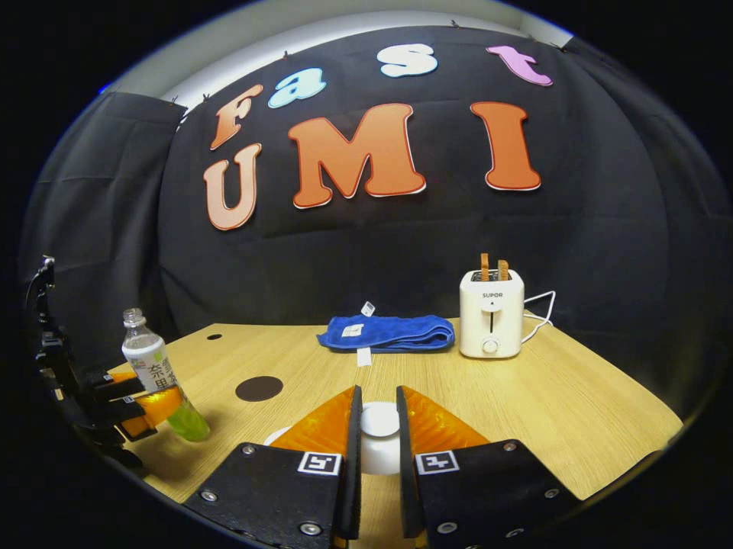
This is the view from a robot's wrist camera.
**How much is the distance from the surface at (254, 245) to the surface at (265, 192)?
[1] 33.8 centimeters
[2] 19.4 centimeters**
2

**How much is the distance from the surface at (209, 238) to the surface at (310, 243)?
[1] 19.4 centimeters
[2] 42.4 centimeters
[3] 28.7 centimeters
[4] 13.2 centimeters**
2

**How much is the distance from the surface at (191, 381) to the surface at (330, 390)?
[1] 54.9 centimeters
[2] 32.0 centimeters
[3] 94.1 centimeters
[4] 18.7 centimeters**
2

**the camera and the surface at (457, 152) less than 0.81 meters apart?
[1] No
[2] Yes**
2

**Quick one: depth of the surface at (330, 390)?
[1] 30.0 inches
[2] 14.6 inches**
2

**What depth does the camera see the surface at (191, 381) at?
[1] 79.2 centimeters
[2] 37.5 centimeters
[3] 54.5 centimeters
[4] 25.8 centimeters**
2

